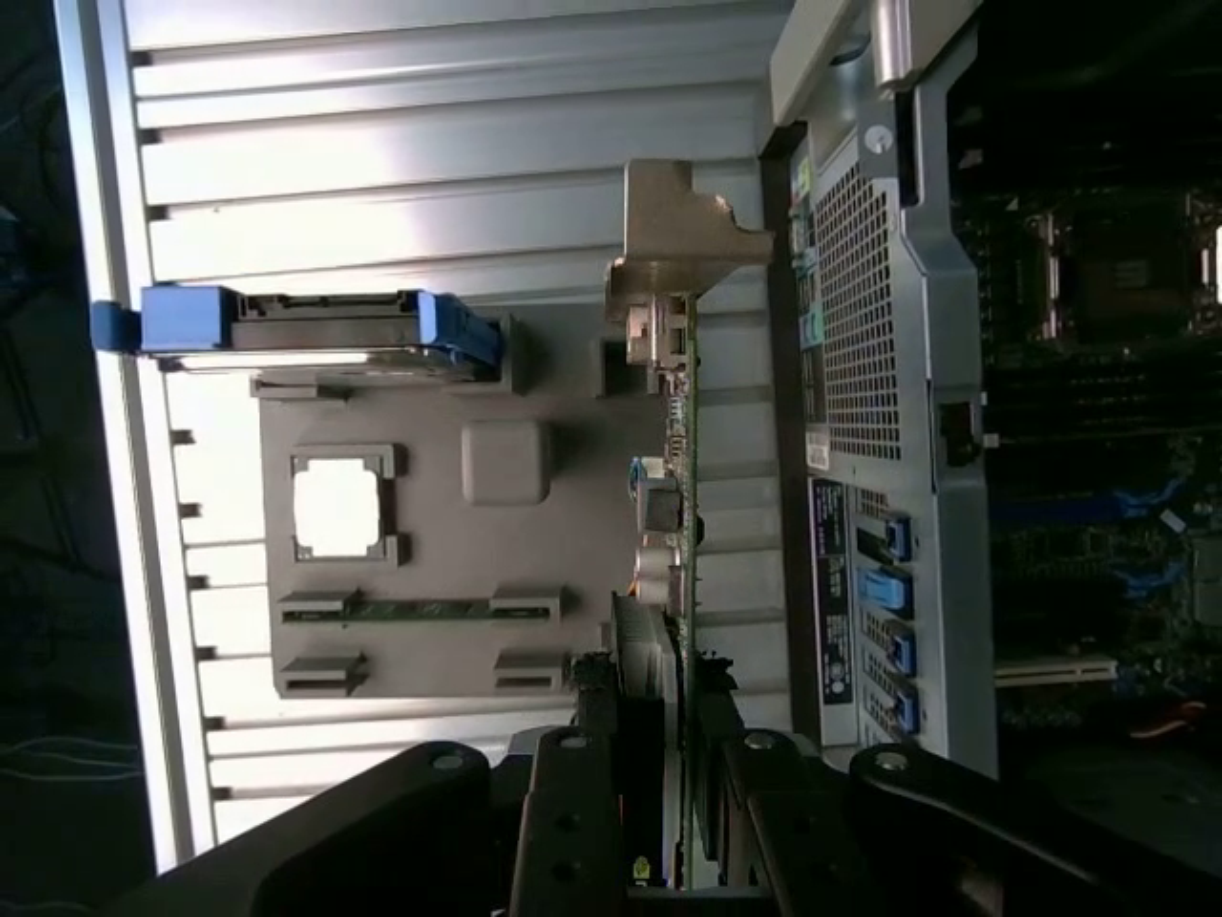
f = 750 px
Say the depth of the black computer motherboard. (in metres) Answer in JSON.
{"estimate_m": 0.369}
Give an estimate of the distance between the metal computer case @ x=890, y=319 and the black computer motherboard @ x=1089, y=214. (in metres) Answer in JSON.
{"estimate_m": 0.195}
